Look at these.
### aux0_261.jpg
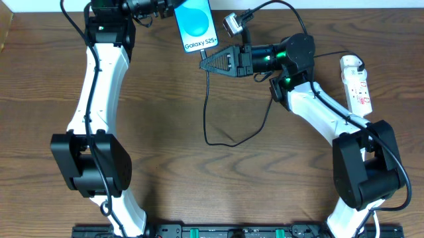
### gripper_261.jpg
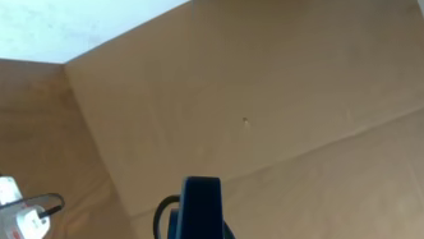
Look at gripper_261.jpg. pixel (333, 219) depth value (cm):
92.5
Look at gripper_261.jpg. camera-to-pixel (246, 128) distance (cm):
94.2
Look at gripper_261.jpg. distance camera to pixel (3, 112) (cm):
71.2
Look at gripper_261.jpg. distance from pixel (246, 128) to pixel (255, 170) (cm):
9.9
